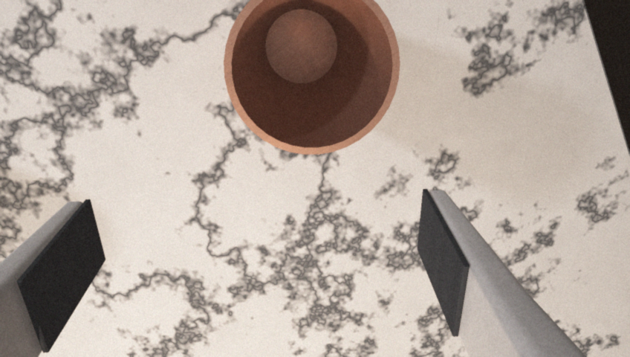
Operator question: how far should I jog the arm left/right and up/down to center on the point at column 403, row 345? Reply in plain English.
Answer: 8.9 cm to the right and 22.2 cm down in the tool frame.
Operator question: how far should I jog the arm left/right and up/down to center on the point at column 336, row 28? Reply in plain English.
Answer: 3.2 cm to the right and 1.8 cm up in the tool frame.
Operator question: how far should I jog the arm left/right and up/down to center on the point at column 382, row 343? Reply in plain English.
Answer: 7.3 cm to the right and 22.0 cm down in the tool frame.
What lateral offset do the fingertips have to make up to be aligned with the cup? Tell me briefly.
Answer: 1.8 cm to the right.
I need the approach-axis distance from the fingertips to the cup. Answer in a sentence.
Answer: That'd be 18.9 cm.
